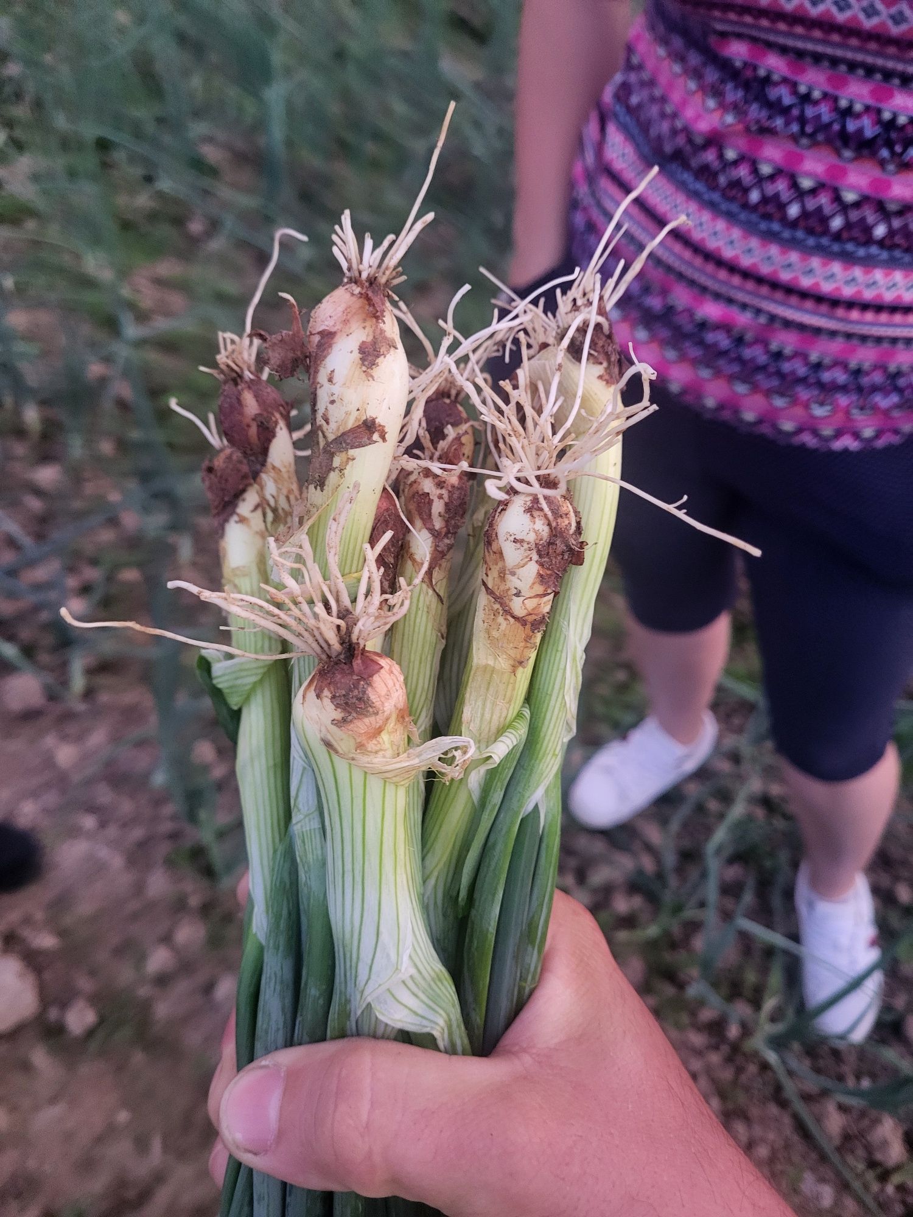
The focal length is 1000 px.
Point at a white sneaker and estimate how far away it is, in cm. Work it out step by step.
Location: (839, 956)
Edge pixels: (803, 863), (852, 1043)
Span in the image = sqrt((852 - 803)^2 + (1043 - 863)^2) = 187 px
True span ≈ 16.0 cm
Distance from the camera = focal length * true span / span in the image = 1000 * 16.0 / 187 = 85.6 cm
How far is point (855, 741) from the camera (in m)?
0.704
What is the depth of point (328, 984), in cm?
44.2
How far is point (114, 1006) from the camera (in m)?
0.711
